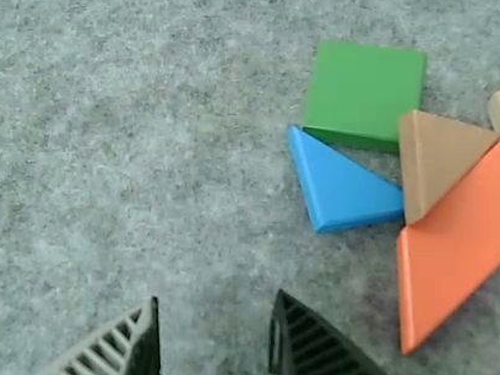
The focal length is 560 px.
Q: In a left-to-right mirrored copy of this picture, which half holds the green square near 364,87: left or right?
A: left
Q: In the horizontal range covered by the blue triangle near 346,195 and the orange parallelogram near 452,249, is the orange parallelogram near 452,249 at the right or left end?
A: right
Q: From the camera's angle, does the tan triangle near 441,148 head right if it's pushed at the green square near 364,87?
A: no
Q: With the camera turned upside down around its lens axis, which side of the blue triangle near 346,195 would the orange parallelogram near 452,249 be on, left or right?
A: left
Q: Which side border of the image, right or left, has more space between it and the tan triangle near 441,148?
A: left
